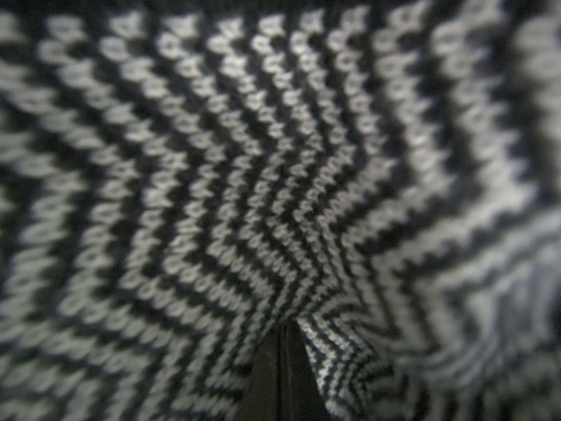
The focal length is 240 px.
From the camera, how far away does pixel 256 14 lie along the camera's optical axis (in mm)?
59

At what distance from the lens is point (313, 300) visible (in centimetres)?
9.4

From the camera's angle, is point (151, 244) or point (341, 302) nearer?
point (151, 244)

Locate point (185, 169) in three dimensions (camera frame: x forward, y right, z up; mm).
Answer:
(66, -27, 11)

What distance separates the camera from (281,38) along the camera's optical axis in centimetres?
6.2

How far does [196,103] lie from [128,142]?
2.0 centimetres

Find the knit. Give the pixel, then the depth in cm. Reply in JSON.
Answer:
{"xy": [225, 182], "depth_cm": 7.2}

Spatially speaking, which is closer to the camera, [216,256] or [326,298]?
[216,256]

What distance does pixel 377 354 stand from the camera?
88 millimetres

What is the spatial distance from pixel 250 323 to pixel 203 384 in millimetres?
22

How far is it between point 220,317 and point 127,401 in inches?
1.19

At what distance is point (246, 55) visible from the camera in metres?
0.061

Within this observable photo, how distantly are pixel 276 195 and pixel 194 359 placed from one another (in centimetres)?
5.5

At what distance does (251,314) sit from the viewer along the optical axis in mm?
81

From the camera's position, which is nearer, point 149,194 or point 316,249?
point 149,194

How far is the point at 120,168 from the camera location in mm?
59

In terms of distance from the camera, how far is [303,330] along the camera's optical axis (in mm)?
94

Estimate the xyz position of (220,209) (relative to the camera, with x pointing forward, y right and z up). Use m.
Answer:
(0.073, -0.019, 0.000)
